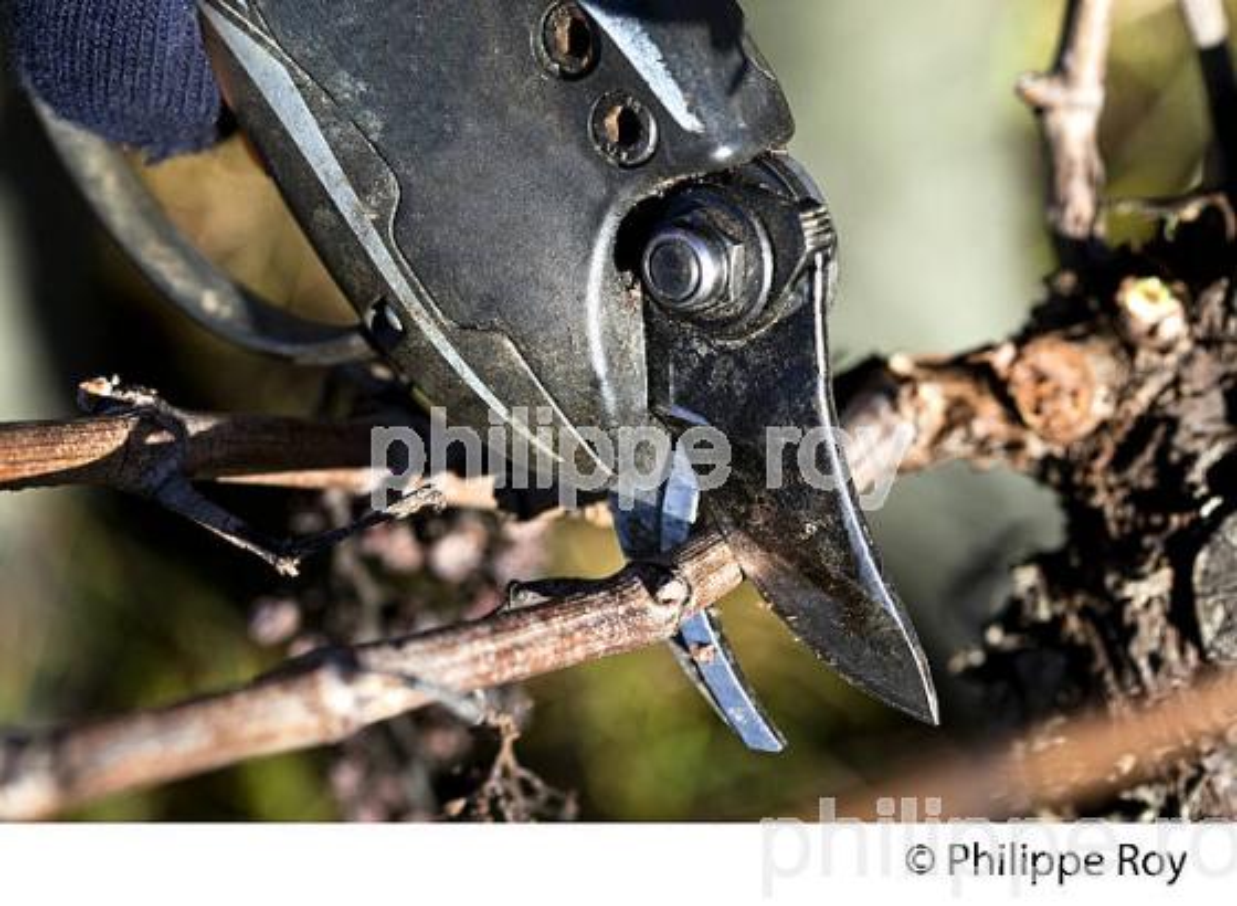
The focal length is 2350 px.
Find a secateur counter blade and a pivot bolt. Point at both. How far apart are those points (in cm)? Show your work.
Secateur counter blade: at (701, 626), depth: about 40.1 cm
Pivot bolt: at (685, 268), depth: about 36.7 cm
Difference in the image plane: about 5.8 cm
Depth difference = 40.1 - 36.7 = 3.4 cm
Total distance = sqrt(difference in the image plane^2 + depth difference^2) = sqrt(5.8^2 + 3.4^2) = 6.7 cm
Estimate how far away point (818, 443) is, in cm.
37.2
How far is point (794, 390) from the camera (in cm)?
37.5
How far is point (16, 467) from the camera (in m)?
0.382
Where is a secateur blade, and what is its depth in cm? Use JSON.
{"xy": [778, 414], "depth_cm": 37.6}
